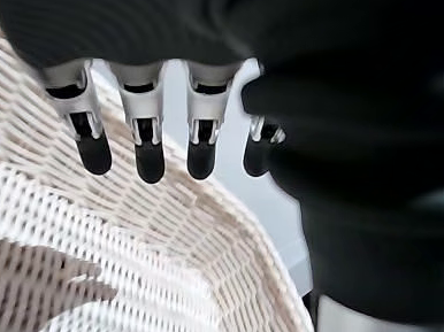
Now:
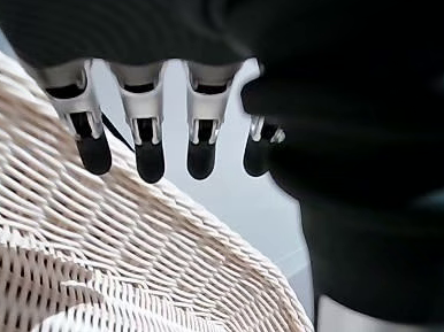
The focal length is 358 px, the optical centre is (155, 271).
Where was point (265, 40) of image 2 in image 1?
on the gripper
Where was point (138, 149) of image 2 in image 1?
on the gripper
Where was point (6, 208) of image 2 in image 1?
out of view
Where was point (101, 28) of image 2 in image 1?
on the gripper
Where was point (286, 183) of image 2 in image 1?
on the gripper
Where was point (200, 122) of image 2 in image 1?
on the gripper
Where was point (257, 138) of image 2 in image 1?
on the gripper
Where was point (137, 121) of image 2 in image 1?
on the gripper
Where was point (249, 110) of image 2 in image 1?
on the gripper
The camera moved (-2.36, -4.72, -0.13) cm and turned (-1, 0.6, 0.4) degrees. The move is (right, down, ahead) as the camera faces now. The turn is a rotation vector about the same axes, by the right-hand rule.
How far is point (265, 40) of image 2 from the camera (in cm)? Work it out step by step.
Same point in image 1: it moves with the camera, so can't triangulate
Depth ≈ 5.2 cm
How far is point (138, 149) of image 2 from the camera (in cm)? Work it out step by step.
Same point in image 1: it moves with the camera, so can't triangulate
Depth ≈ 14.2 cm
